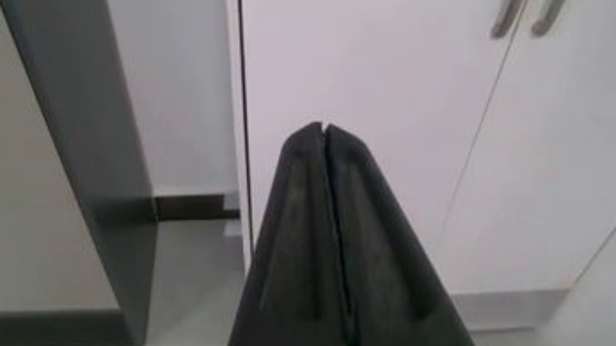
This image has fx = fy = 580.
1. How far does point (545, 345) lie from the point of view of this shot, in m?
1.078 m
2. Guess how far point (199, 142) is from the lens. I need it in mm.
1050 mm
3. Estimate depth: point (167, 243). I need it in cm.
115.3 cm
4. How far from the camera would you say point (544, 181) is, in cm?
75.3 cm
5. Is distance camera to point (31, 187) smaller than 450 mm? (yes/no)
No
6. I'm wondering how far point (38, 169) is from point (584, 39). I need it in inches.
23.0 in
